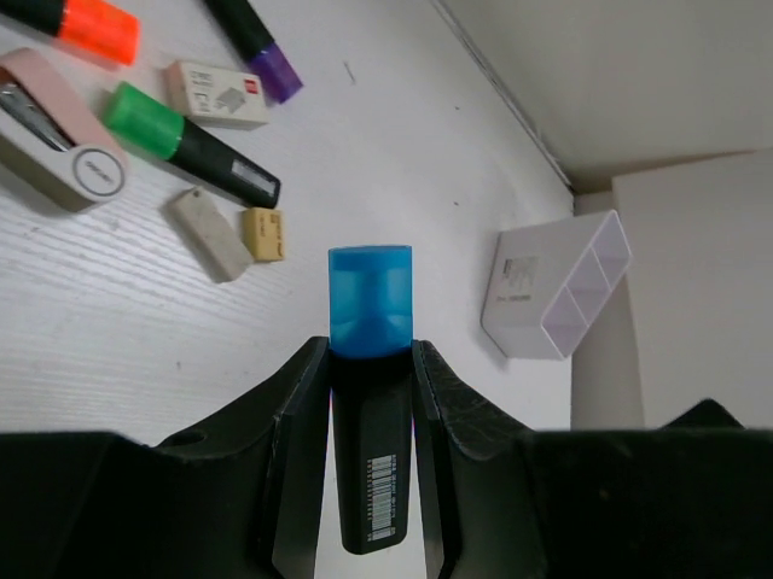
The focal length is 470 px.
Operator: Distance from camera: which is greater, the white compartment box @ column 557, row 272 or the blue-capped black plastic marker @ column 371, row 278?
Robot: It's the white compartment box.
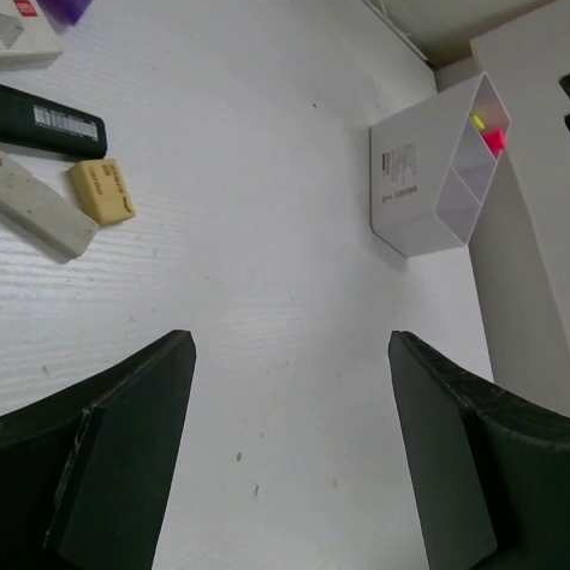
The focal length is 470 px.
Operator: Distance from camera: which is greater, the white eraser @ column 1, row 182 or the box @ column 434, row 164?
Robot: It's the box.
